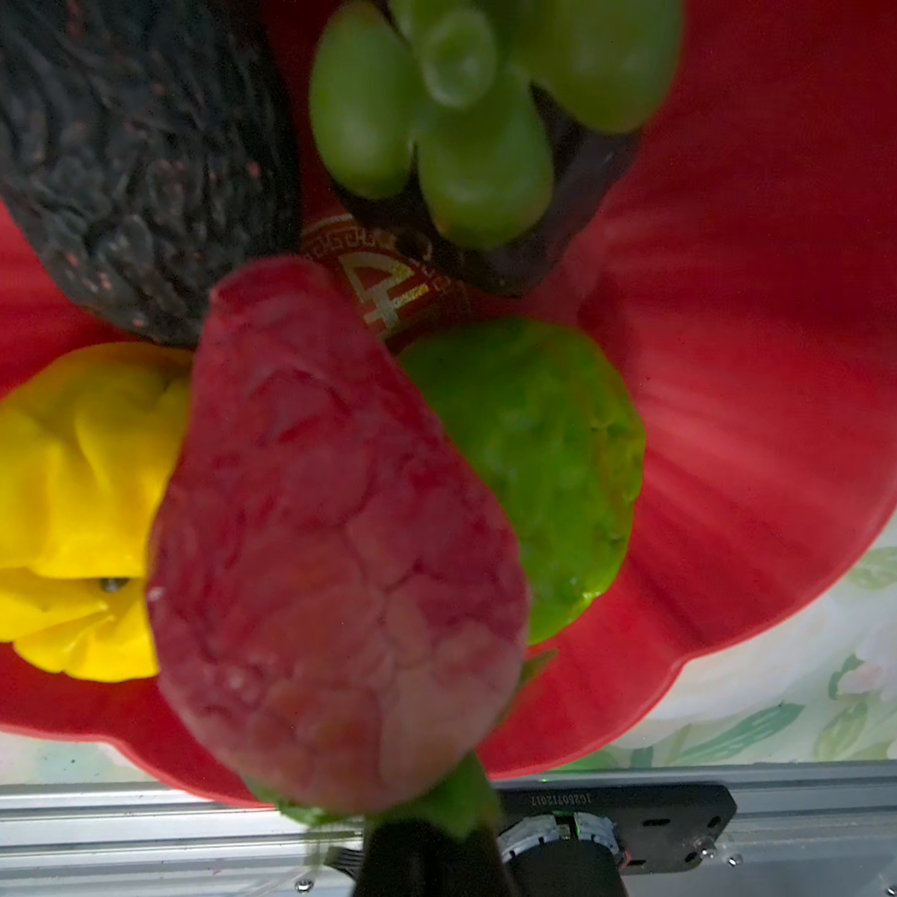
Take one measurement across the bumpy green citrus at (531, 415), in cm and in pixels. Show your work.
Actual span ≈ 6.0 cm
Edges: (489, 322), (610, 585)
Apparent span = √((610 − 489)² + (585 − 322)²) = 289 px
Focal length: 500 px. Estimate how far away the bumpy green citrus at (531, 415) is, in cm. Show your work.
Depth = focal length × actual span / apparent span = 500 × 6.0 / 289 = 10.4 cm
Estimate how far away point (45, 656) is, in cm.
9.9
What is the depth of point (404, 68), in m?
0.067
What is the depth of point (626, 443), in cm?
11.3
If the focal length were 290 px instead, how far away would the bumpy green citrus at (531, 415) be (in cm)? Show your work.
Depth = focal length × actual span / apparent span = 290 × 6.0 / 289 = 6.0 cm
